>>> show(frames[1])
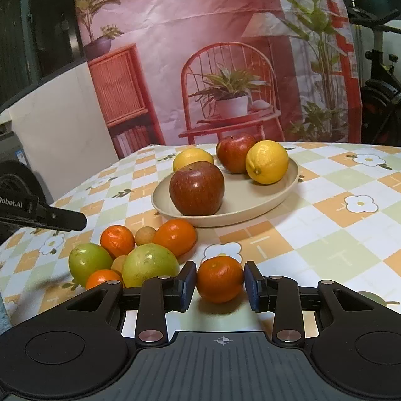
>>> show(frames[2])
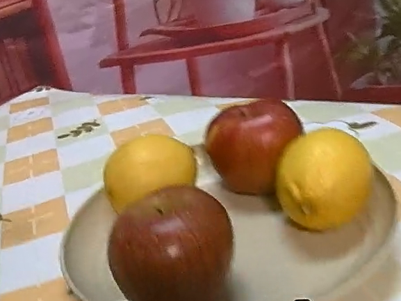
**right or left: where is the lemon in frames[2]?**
Right

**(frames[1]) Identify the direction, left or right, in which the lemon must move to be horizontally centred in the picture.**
Left

